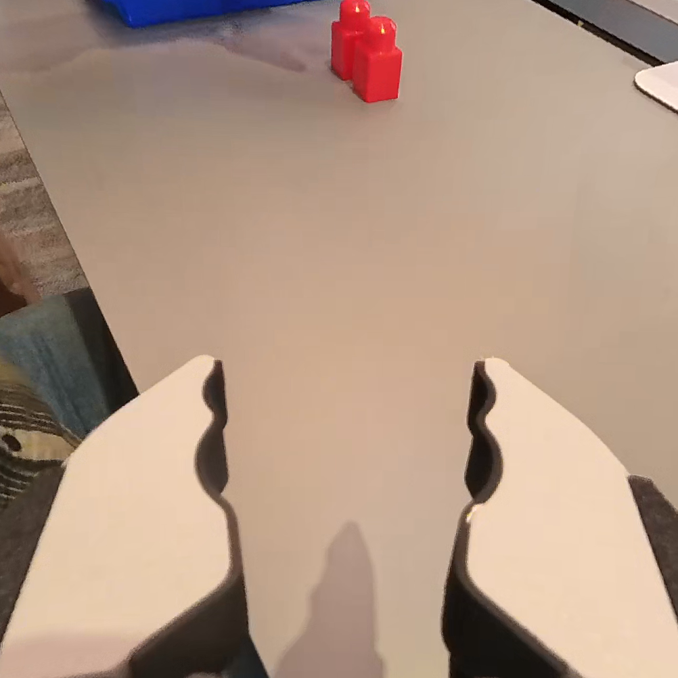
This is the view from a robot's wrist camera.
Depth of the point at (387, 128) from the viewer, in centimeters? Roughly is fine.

49 cm.

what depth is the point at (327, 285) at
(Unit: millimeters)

Maybe 356 mm.

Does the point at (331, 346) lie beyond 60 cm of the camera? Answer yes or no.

no

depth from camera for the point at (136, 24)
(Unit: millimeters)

It's roughly 591 mm from the lens.

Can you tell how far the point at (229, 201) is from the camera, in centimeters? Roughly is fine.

Somewhere near 41 cm.

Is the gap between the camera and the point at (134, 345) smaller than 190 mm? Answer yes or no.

no

